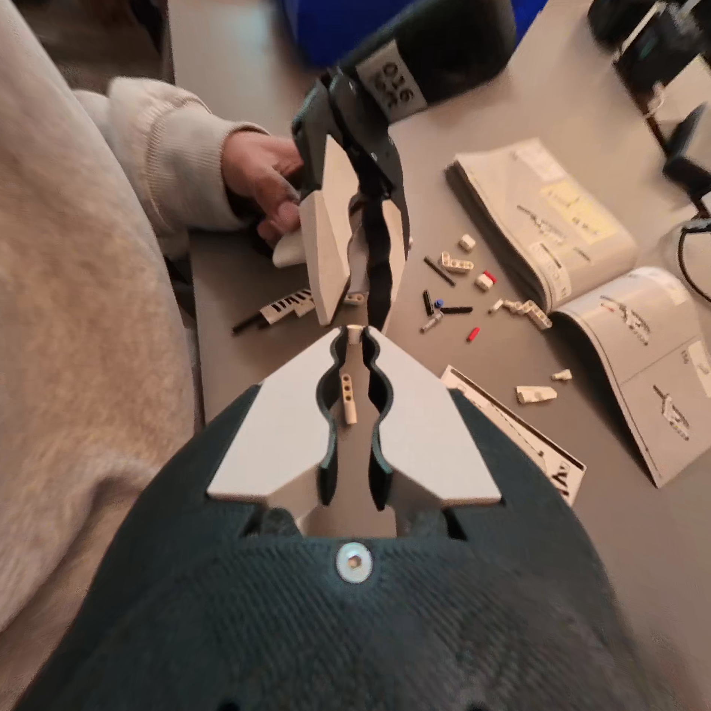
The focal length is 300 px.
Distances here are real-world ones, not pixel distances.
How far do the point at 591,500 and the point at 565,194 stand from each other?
0.997 feet

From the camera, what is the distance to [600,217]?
31.3 centimetres

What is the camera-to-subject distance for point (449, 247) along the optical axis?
11.90 inches

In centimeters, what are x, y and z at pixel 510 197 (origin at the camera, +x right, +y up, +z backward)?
(16.1, 16.4, -31.2)

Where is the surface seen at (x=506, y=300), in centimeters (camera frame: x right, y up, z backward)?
(14.4, 5.3, -28.8)

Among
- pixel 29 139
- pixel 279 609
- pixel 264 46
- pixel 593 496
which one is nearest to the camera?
pixel 279 609

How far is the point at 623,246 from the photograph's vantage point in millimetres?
303

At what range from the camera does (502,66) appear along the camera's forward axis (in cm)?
15.9

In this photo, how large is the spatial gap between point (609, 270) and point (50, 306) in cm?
44.4

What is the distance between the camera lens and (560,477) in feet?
0.821

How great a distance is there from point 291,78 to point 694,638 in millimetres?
630

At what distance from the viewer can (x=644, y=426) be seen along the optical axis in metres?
0.263

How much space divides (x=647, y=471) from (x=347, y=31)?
515 mm

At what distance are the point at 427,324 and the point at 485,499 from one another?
21.8 cm

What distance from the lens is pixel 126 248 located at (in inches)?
7.73

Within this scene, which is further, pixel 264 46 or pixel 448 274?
pixel 264 46

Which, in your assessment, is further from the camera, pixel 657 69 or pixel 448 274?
pixel 657 69

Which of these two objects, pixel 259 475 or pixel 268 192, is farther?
pixel 268 192

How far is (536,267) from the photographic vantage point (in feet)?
0.924

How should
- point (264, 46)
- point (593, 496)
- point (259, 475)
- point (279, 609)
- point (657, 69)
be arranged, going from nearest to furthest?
point (279, 609) < point (259, 475) < point (593, 496) < point (264, 46) < point (657, 69)

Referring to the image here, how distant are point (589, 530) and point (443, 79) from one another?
33.7 cm

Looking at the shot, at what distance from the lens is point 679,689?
0.218 metres

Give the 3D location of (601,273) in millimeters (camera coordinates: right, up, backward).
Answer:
(243, 82, -297)
